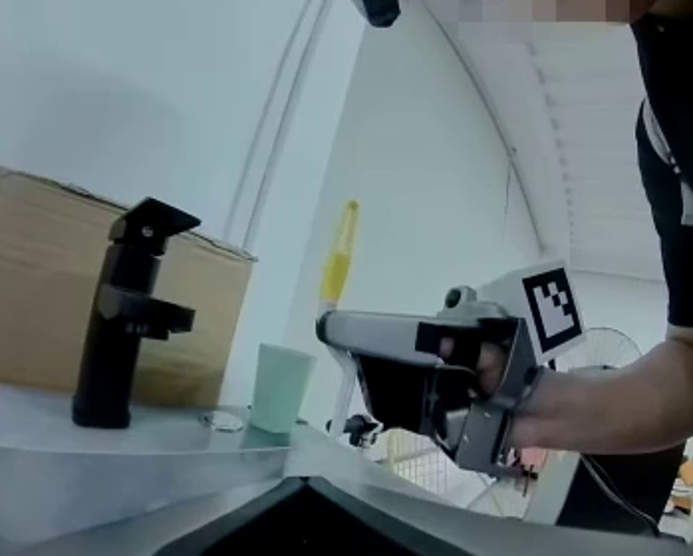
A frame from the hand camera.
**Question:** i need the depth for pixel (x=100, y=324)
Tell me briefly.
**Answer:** The camera sees pixel (x=100, y=324) at a depth of 184 millimeters.

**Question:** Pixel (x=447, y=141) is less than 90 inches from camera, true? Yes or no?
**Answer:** yes

